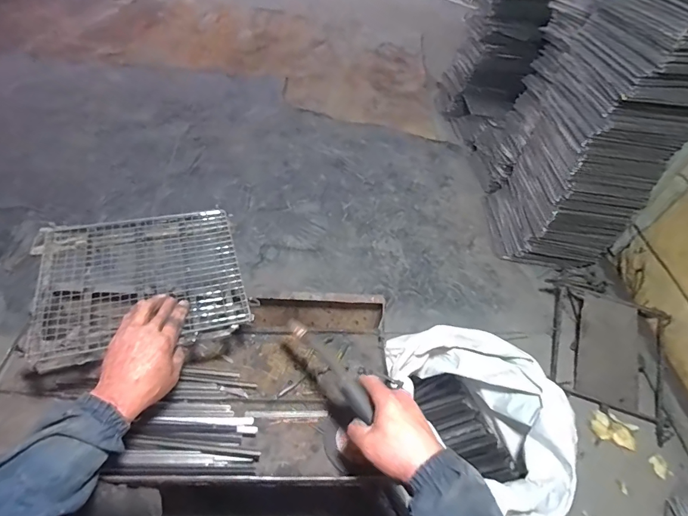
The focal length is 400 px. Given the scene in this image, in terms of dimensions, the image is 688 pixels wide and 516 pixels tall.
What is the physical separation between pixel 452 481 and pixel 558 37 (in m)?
1.69

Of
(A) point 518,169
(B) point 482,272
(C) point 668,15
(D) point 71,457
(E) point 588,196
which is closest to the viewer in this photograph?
(D) point 71,457

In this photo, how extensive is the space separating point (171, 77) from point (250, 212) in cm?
111.3

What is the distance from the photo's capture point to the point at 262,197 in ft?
5.09

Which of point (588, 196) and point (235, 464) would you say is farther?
point (588, 196)

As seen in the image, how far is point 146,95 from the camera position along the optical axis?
1.93 m

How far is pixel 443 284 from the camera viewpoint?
137.4cm

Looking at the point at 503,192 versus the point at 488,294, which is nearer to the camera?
the point at 488,294

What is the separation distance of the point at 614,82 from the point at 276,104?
1.47 metres

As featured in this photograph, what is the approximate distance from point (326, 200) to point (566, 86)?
879 mm

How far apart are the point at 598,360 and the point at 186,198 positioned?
1459mm

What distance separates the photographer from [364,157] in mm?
1840

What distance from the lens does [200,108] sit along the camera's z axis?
6.328 ft

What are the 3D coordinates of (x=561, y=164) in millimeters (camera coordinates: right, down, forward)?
(674, -297, 1324)

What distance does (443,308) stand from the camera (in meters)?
1.31

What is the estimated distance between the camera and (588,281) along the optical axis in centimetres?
148.4

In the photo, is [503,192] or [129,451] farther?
[503,192]

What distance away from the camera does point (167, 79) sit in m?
2.00

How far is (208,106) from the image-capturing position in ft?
6.42

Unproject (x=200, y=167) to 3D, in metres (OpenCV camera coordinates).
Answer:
(-0.613, -0.386, 1.632)

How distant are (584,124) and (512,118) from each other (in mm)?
571

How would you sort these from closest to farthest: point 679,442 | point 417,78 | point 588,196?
point 679,442, point 588,196, point 417,78

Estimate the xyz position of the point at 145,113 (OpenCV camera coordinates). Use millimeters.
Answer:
(-992, -721, 1888)
